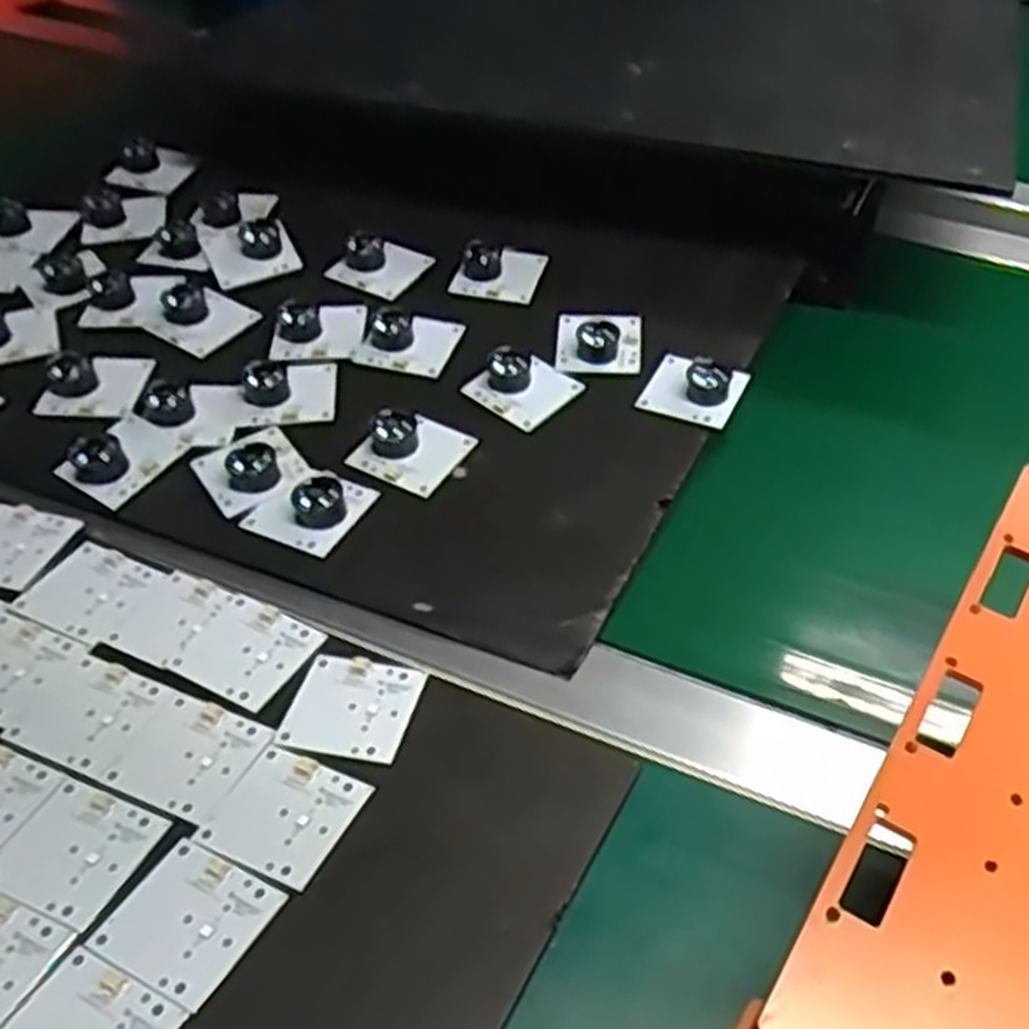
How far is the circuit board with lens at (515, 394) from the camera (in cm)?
50.6
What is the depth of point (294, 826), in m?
0.348
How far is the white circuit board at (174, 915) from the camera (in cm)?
32.3
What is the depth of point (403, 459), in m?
0.467
